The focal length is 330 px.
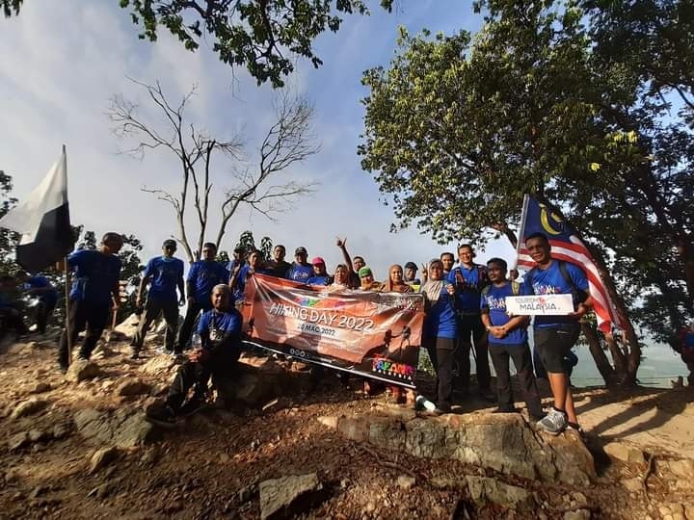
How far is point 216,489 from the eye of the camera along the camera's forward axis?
9.15 feet

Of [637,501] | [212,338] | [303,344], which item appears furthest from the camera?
[303,344]

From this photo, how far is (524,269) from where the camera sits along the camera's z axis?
423cm

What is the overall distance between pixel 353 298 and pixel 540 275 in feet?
8.58

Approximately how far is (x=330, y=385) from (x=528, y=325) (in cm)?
301

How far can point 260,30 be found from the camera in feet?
16.9

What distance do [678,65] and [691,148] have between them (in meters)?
2.59

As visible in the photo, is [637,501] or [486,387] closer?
[637,501]

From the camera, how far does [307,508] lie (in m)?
2.57

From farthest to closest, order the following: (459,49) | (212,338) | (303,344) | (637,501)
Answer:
(459,49) > (303,344) > (212,338) > (637,501)

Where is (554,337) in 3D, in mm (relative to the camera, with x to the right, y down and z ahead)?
(2209, 825, 3521)

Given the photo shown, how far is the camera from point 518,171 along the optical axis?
23.6 ft

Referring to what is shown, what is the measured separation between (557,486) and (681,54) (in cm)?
1037

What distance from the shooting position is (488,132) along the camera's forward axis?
25.5ft

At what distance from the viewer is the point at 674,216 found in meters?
9.22

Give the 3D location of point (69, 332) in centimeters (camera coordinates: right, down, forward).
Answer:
(-384, 101, 459)

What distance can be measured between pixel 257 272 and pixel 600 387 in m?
7.82

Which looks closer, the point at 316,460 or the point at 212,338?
the point at 316,460

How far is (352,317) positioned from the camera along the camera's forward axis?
517 cm

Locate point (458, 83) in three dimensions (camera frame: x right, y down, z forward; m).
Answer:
(2.59, -4.12, 7.71)

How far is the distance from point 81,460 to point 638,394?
28.8ft

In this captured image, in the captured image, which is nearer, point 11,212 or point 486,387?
point 11,212

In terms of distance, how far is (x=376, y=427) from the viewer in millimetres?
3609
